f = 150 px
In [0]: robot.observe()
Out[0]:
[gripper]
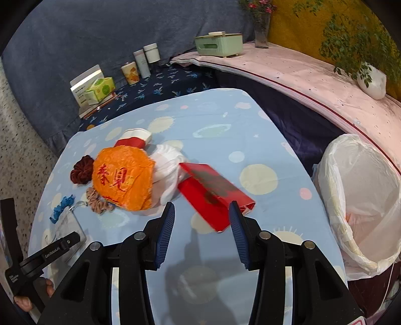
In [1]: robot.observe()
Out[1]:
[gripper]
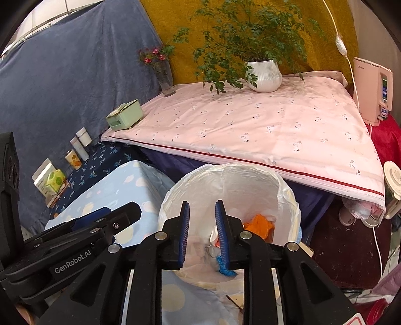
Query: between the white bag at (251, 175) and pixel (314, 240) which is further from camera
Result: Pixel (314, 240).
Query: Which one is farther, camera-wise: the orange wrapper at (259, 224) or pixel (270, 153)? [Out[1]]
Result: The orange wrapper at (259, 224).
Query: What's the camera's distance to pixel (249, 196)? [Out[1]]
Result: 35.8 cm.
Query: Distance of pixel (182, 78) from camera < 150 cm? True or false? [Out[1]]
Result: True.
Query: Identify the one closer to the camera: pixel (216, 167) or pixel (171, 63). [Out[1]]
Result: Pixel (216, 167).
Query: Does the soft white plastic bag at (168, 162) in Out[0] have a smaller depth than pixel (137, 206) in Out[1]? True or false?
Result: False.
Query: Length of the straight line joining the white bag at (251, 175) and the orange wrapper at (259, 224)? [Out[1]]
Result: 14.2 cm.
